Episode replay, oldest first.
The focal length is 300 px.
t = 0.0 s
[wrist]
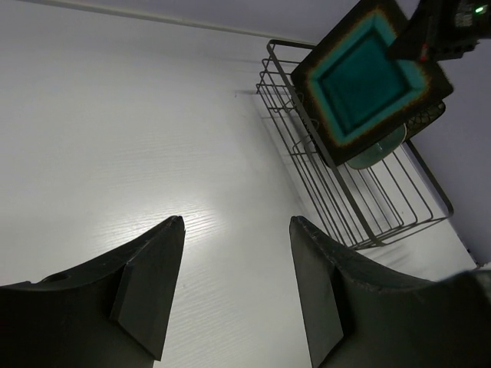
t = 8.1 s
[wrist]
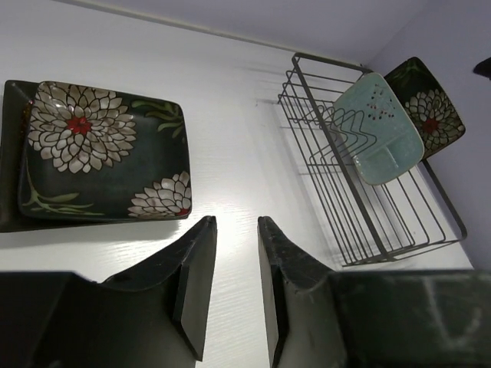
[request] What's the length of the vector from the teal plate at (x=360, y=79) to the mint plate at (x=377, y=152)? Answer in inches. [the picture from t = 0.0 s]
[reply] approx. 6.4 inches
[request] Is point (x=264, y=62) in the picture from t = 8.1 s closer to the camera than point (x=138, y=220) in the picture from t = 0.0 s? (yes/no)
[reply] no
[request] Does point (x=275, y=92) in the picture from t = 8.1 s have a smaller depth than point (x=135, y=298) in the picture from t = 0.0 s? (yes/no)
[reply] no
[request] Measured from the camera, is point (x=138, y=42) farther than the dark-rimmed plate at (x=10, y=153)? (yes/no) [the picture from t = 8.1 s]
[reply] yes
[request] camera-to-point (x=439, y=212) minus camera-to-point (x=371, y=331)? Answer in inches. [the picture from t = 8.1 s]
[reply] approx. 28.1 inches
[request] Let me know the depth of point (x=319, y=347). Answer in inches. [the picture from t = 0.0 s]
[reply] approx. 3.6 inches
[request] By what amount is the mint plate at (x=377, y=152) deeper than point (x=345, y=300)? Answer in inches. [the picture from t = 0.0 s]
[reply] approx. 20.1 inches
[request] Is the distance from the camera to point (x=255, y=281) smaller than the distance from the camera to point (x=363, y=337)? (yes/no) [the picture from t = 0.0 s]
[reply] no
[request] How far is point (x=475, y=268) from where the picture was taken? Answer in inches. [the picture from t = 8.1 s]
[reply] approx. 28.4 inches
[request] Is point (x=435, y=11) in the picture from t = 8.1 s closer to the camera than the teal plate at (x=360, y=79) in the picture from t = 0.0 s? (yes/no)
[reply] no
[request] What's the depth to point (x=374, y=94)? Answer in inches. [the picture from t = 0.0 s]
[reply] approx. 18.0 inches
